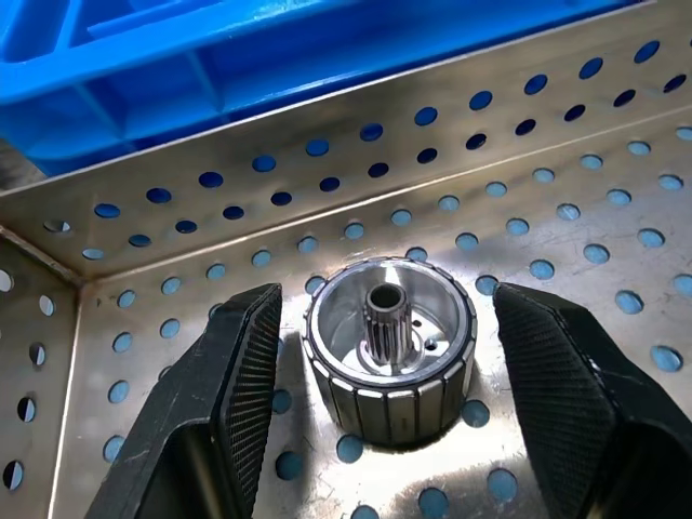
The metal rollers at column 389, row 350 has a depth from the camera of nine centimetres.
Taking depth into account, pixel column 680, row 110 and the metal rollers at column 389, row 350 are thirteen centimetres apart.
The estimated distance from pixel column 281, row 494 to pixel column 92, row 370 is seven centimetres.
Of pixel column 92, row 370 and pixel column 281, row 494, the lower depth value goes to pixel column 281, row 494.
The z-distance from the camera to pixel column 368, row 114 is eleven centimetres.
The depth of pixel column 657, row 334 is ten centimetres.
